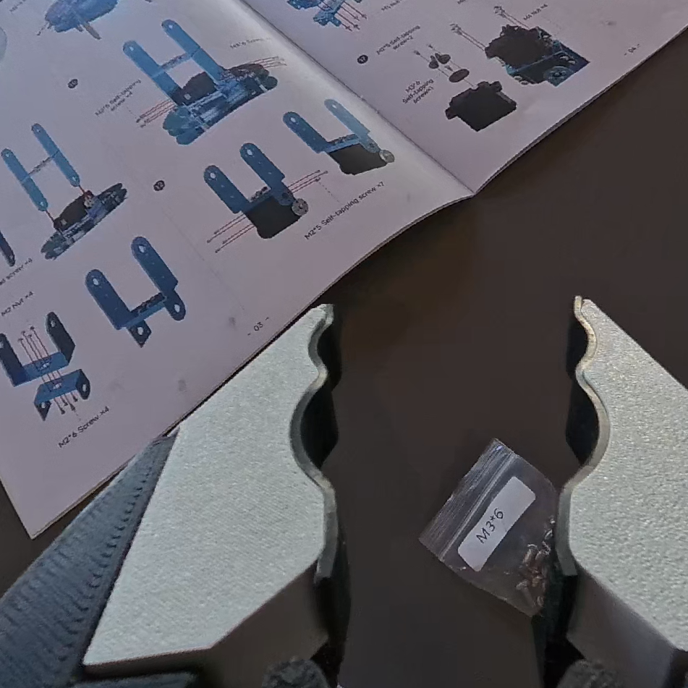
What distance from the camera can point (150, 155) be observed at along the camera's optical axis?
0.280m

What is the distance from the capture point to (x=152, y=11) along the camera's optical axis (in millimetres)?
318

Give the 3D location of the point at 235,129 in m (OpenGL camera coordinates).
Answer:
(-0.042, 0.092, -0.270)

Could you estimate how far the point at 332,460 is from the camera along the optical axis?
20.7 cm

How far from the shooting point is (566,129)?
240mm

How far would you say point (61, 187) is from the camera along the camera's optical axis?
11.51 inches

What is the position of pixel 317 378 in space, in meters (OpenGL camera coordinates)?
(-0.003, -0.006, -0.108)

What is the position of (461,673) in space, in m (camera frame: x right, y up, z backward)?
(0.037, -0.098, -0.166)

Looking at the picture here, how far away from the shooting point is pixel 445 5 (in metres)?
0.290

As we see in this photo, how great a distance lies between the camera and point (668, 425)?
0.084 m

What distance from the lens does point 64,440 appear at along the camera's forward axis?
239mm

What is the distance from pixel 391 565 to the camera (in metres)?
0.185
